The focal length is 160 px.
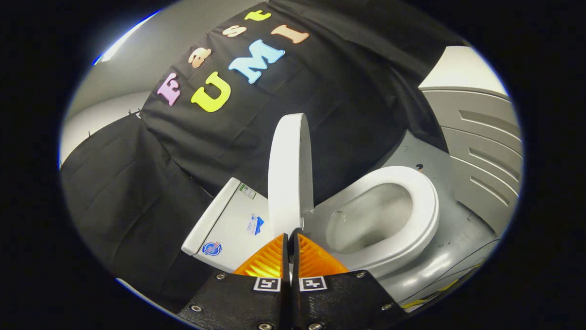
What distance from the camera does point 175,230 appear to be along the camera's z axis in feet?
2.397

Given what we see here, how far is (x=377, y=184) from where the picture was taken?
0.412 metres

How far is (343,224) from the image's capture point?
474 mm

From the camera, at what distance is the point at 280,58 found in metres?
0.880

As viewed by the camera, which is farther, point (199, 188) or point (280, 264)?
point (199, 188)

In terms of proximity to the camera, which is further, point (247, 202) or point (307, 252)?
point (247, 202)

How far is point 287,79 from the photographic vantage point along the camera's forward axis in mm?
929

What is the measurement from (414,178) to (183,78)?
5.250 ft

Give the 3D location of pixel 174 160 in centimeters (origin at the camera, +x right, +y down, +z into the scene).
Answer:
(-96.2, -5.2, 103.1)

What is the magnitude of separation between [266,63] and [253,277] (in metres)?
1.232

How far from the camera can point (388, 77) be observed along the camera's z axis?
0.773 meters

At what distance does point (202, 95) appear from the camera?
0.952 metres

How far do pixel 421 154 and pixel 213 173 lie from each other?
4.717 ft

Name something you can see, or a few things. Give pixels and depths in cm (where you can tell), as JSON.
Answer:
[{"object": "bowl", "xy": [372, 221]}, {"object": "seat", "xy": [417, 206], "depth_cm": 24.6}, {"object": "tank", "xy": [231, 226], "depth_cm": 37.9}]

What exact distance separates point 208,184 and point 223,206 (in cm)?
81.6

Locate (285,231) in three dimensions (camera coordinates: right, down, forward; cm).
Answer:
(-0.7, 7.5, 14.4)

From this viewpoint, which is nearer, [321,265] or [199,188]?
[321,265]

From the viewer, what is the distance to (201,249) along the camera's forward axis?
28.6cm
